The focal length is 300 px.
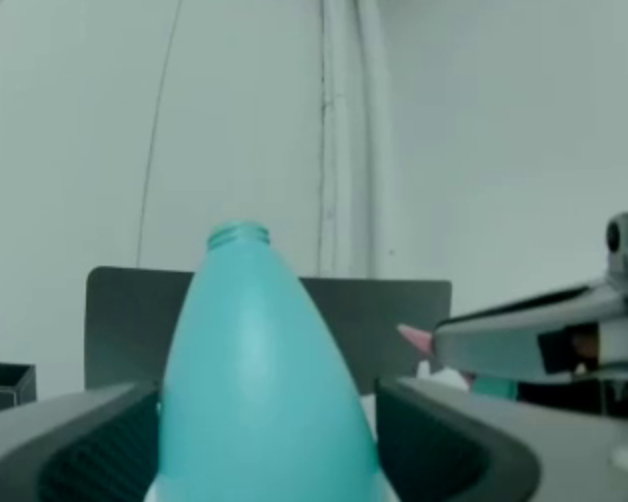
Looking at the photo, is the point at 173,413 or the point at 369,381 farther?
the point at 369,381

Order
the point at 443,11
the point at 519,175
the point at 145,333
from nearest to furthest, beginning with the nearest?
1. the point at 145,333
2. the point at 519,175
3. the point at 443,11

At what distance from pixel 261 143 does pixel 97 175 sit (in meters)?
0.426

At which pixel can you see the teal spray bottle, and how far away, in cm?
[265,445], 8.7 cm

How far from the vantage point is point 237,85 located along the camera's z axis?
0.729 metres

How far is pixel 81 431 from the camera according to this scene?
0.188ft

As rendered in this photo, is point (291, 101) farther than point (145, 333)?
Yes

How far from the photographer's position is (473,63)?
0.835 metres

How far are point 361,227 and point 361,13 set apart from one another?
907mm

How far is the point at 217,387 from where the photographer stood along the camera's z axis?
96mm

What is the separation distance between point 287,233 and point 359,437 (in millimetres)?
728

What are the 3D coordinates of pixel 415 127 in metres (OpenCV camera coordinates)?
(0.352, -0.413, 0.975)

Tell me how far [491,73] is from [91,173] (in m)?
1.124

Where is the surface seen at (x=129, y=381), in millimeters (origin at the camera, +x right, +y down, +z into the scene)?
(-246, 185, 348)

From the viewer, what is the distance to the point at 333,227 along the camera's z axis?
0.848m

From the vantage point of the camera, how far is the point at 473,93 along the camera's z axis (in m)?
0.841

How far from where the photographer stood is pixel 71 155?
0.476 m

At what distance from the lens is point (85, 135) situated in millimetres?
492
